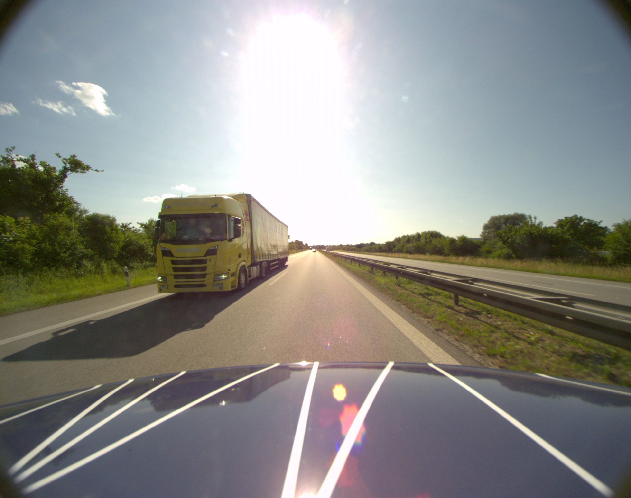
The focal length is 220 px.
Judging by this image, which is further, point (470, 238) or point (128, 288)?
point (470, 238)

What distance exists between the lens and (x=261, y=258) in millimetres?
11344

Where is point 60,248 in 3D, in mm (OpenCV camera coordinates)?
(-12685, -158, 10944)

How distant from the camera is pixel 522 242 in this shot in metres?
25.8

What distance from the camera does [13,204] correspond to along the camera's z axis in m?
11.9

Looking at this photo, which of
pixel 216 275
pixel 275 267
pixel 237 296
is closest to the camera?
pixel 216 275

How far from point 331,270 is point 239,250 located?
9.48m

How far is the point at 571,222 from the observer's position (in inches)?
2302

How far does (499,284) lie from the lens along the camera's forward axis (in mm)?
10075

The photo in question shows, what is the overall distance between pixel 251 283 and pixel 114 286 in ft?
23.8

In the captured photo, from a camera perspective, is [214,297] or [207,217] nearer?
[207,217]

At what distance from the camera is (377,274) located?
12.7 m

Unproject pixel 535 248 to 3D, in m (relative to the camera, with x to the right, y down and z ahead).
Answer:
(25.11, -0.37, 25.46)

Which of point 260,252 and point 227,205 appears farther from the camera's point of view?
point 260,252

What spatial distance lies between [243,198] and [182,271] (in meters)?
3.79

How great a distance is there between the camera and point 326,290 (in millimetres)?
8986

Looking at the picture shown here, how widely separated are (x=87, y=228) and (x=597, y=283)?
92.5 ft

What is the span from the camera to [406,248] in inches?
2421

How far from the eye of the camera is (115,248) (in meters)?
13.7

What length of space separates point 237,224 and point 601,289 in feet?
50.0

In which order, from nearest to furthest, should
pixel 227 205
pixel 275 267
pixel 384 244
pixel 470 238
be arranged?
pixel 227 205, pixel 275 267, pixel 470 238, pixel 384 244

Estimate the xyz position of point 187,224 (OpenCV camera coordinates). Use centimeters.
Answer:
(-515, -108, 879)

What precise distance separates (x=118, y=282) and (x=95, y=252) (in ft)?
7.97
